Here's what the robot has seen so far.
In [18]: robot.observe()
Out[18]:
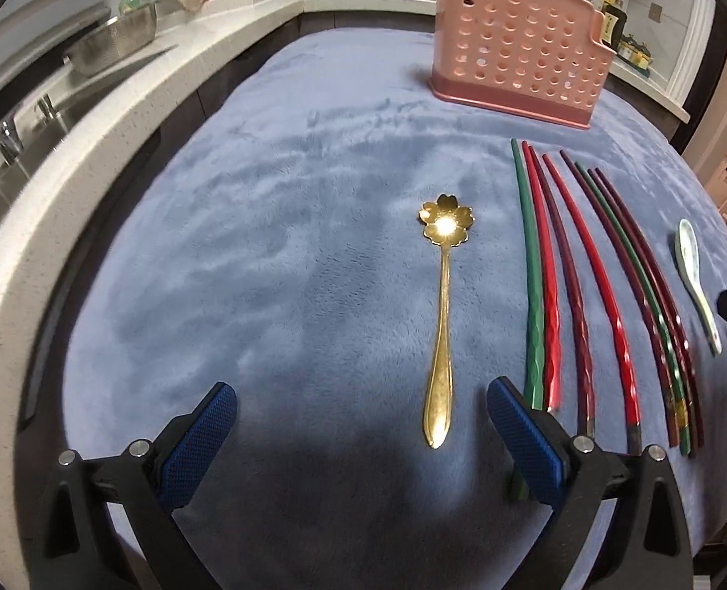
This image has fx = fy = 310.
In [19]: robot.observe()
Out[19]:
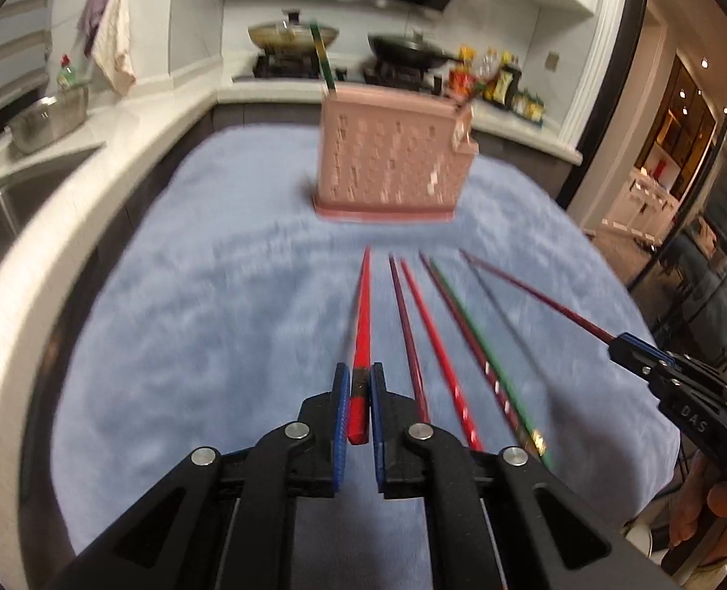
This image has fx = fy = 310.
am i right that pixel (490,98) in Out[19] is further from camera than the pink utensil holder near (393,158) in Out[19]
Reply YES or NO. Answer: YES
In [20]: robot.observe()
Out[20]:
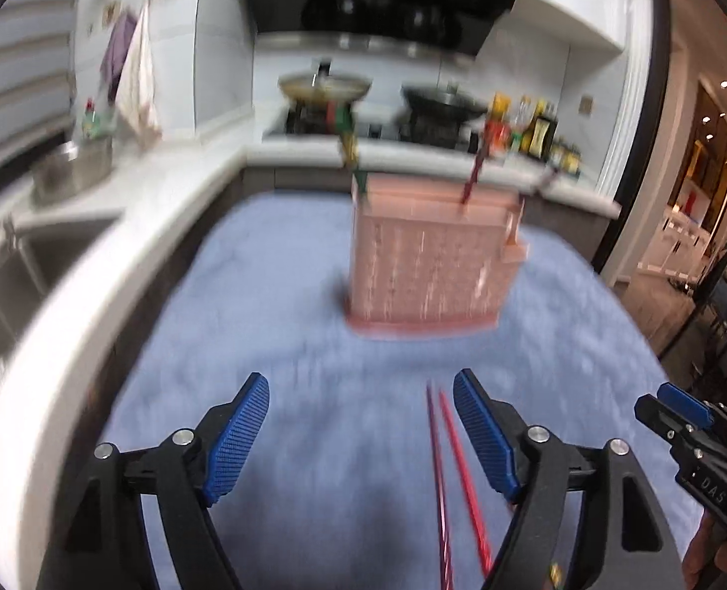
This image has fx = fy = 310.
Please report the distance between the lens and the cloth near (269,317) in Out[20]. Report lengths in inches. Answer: 12.9 in
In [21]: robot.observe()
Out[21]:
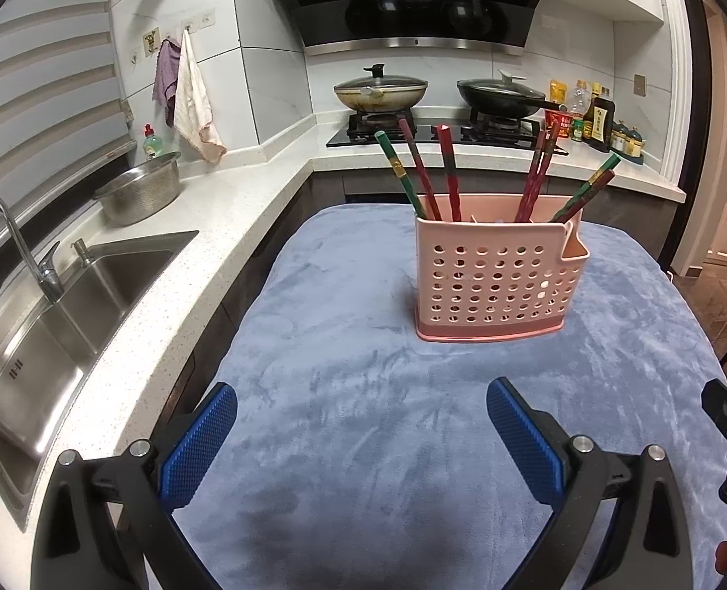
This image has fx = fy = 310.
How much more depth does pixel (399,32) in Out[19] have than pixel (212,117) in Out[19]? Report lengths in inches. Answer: 12.1 in
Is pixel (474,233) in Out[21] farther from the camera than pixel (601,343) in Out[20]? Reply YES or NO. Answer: NO
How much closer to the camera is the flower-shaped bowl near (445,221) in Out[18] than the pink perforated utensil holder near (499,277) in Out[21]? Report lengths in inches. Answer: 4.6 in
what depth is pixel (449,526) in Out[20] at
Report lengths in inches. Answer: 7.0 in
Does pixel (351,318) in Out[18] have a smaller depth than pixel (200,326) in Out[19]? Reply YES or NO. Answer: YES
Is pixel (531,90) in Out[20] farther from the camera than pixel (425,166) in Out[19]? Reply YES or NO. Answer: YES
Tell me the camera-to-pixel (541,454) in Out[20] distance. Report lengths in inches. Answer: 2.5 in
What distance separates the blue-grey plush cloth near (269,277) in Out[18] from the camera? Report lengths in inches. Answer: 5.6 in
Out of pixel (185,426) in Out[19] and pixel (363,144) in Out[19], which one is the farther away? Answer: pixel (363,144) in Out[19]
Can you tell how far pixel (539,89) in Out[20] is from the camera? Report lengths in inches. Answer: 41.6 in
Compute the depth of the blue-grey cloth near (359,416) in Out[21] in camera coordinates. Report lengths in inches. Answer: 10.5 in
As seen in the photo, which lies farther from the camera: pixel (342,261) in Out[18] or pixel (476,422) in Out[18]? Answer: pixel (342,261) in Out[18]
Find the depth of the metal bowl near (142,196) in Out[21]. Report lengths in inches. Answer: 22.4 in
